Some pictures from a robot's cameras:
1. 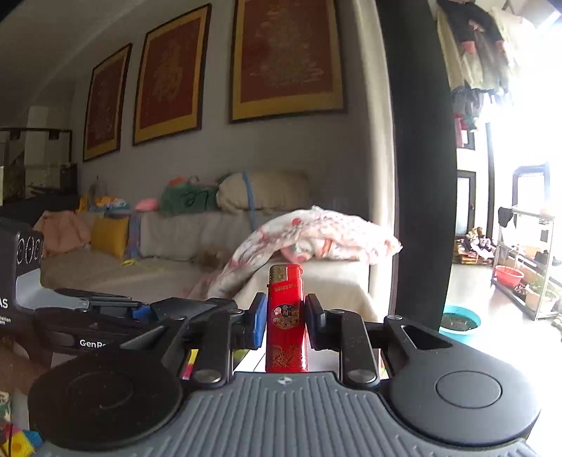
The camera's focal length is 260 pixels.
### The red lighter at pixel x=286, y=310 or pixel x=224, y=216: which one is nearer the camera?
The red lighter at pixel x=286, y=310

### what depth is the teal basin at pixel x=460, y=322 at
1.2 metres

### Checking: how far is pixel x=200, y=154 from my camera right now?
1.5 metres

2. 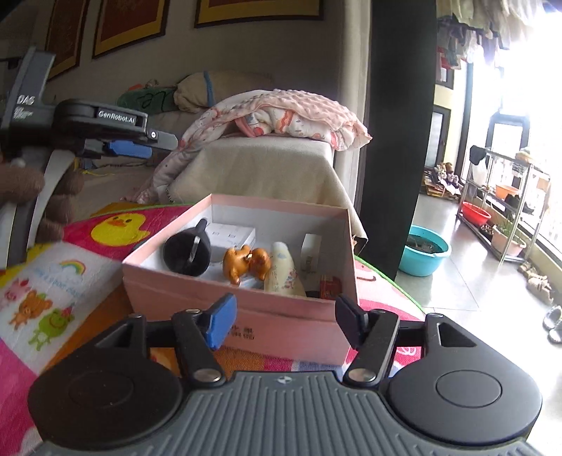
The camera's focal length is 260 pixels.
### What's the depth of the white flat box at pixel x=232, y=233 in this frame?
0.3 metres

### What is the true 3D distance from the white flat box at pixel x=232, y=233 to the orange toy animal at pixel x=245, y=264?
0.1 metres

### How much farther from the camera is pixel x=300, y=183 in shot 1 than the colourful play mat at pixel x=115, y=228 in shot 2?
0.8 metres

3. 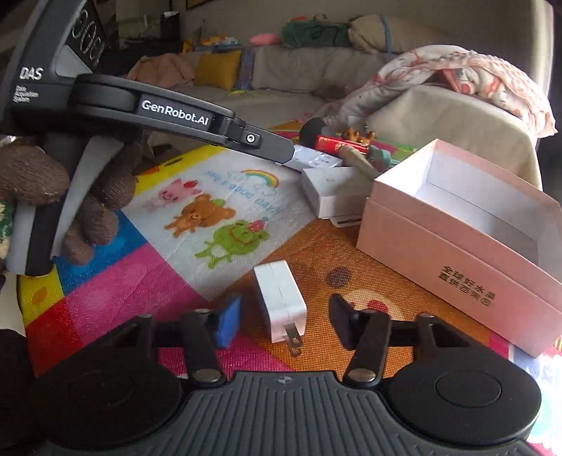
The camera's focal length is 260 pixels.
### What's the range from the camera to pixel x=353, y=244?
0.2 metres

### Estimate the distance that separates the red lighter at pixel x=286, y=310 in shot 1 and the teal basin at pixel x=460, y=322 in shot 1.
1.6 metres

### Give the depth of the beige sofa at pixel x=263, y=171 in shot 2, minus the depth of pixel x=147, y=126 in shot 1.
-1.2 metres

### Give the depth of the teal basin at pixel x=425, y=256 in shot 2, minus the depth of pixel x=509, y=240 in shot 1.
-0.6 metres

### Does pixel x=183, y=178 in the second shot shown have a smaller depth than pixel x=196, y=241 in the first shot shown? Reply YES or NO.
YES

